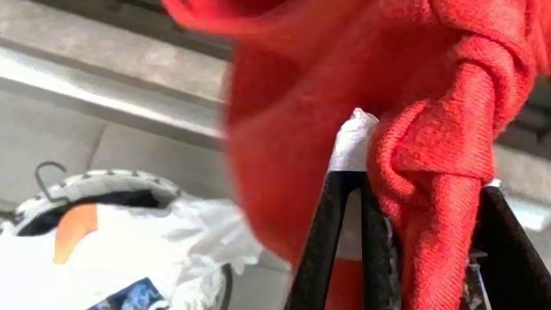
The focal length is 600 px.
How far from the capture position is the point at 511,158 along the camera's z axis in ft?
4.078

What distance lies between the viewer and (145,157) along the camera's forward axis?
1449 mm

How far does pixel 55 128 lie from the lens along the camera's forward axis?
4.737 ft

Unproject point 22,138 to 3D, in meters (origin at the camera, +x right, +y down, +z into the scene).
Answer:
(-0.559, -0.037, 1.430)

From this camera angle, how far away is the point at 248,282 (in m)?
1.354

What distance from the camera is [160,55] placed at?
1.235 meters

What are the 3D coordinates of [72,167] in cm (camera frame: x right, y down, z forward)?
(-44.6, 2.9, 141.4)

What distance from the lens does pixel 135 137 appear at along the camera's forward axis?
57.72 inches

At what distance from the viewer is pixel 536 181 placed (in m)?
1.243

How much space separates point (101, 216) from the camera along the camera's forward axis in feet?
3.411

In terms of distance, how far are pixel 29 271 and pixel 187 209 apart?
0.856 feet

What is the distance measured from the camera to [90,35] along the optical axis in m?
1.239

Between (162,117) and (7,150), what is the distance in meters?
0.341

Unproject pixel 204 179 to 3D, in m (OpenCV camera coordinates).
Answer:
(-0.160, 0.056, 1.432)
